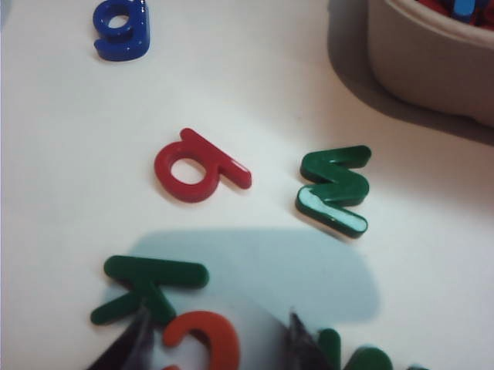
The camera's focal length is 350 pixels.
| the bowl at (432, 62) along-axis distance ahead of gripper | 0.045 m |
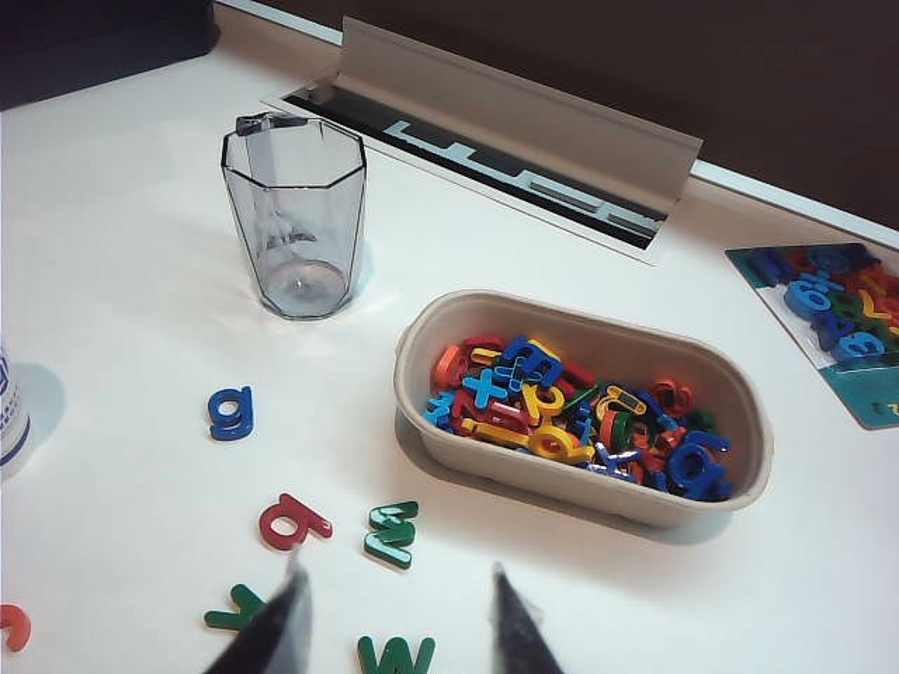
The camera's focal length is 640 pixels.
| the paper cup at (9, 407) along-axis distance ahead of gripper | 0.169 m |
